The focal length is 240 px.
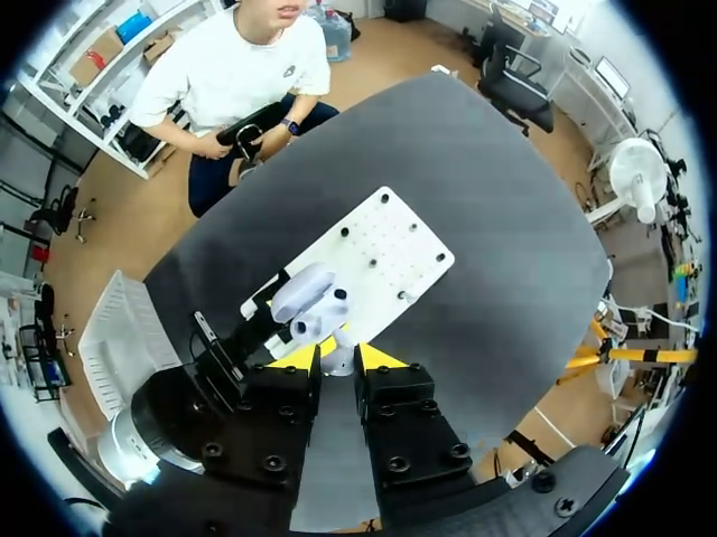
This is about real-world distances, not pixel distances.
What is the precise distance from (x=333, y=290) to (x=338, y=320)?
20mm

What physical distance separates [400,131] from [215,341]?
0.427 metres

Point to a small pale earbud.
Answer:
[337, 360]

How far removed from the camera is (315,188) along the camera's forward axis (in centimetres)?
37.1

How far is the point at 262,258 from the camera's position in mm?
355

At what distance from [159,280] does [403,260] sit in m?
0.455

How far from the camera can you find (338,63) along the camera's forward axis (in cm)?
140.1

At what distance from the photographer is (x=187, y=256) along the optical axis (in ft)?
1.205

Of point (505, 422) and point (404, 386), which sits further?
point (505, 422)

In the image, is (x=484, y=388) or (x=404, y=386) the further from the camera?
(x=484, y=388)

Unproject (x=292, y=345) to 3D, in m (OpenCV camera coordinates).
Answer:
(-0.075, 0.121, 0.321)

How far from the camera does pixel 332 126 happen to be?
1.292 ft

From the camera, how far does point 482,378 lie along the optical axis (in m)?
0.297

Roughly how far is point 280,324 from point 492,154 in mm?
465

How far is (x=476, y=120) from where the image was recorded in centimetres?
38.2

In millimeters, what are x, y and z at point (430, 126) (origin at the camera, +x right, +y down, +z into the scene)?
(163, -257, 382)

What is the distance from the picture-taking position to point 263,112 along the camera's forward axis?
667mm

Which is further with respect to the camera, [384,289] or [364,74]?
[364,74]
